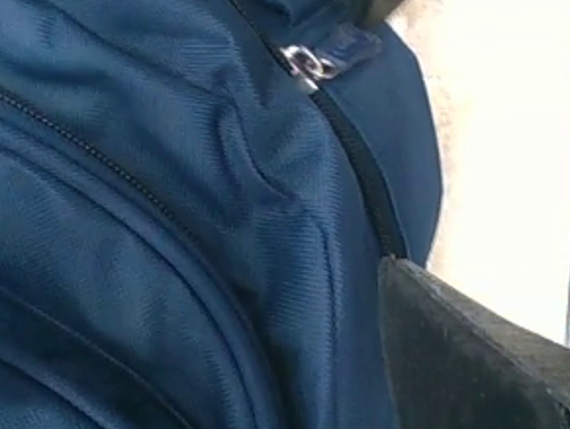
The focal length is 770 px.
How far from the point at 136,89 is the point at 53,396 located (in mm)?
71

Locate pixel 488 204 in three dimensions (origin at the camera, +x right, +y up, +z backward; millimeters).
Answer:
(81, 5, -318)

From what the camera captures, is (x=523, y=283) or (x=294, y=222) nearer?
(x=294, y=222)

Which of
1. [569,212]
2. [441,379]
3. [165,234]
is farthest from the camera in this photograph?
[569,212]

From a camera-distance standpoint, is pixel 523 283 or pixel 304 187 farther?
pixel 523 283

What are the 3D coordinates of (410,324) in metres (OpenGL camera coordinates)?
(0.020, -0.018, -0.132)

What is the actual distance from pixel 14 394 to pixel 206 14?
0.093m

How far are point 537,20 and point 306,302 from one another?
0.178m

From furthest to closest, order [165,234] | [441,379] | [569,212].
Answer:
1. [569,212]
2. [165,234]
3. [441,379]

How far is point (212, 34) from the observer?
176 mm

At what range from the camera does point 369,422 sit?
19.7 centimetres

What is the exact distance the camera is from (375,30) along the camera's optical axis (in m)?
0.228

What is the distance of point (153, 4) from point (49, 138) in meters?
0.042

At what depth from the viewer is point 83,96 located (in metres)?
0.171

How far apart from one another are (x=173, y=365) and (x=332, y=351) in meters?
0.039

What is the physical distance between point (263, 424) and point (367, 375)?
36 millimetres

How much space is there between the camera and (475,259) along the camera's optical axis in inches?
12.77

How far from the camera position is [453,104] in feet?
1.019

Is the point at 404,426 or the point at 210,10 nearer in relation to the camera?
the point at 404,426

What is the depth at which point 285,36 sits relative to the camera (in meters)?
0.212

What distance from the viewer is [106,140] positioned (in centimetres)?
17.1

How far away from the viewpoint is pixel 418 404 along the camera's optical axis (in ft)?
0.424

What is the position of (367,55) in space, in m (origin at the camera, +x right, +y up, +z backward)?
(0.023, 0.045, -0.219)
